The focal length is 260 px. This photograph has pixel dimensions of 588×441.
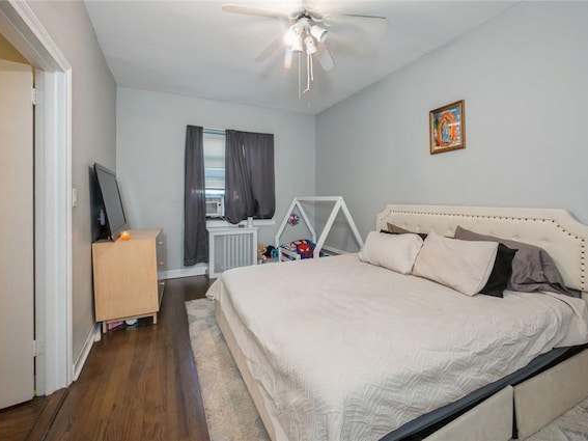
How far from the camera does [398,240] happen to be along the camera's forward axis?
230 cm

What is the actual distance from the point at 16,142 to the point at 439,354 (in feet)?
7.65

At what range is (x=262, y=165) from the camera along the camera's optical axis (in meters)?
4.21

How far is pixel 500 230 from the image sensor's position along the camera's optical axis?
207 cm

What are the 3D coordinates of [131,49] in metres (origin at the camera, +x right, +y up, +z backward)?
(-1.59, 1.67, -2.55)

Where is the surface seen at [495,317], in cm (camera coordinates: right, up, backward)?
(103, -50, -138)

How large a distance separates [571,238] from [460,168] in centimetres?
95

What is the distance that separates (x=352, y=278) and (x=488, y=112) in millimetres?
1780

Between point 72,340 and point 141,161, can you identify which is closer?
point 72,340

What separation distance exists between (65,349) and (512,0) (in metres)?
3.81

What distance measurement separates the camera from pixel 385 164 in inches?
127

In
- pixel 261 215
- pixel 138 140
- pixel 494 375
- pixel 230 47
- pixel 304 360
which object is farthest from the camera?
pixel 261 215

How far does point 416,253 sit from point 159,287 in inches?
94.5

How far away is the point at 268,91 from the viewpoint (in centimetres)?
359

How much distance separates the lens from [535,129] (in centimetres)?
196

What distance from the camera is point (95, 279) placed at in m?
2.10

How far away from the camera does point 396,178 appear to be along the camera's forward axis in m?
3.10

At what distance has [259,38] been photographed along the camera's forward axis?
2403 millimetres

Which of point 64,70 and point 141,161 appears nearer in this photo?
point 64,70

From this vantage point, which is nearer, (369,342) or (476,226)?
(369,342)

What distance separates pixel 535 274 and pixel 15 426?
307 centimetres

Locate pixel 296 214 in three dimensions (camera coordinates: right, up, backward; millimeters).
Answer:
(32, 105, -4604)

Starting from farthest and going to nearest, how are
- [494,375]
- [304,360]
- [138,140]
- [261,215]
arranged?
1. [261,215]
2. [138,140]
3. [494,375]
4. [304,360]
